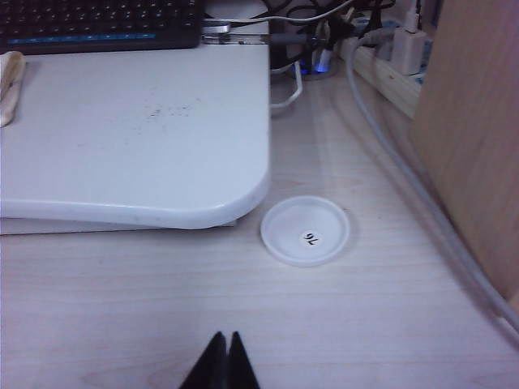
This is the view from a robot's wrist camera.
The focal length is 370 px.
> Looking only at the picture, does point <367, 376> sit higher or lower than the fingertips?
lower
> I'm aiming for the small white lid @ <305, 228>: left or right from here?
right
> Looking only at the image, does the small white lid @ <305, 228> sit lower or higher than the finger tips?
higher
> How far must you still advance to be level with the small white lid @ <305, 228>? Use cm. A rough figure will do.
17cm
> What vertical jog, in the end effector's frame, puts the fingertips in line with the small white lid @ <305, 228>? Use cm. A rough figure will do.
9cm down
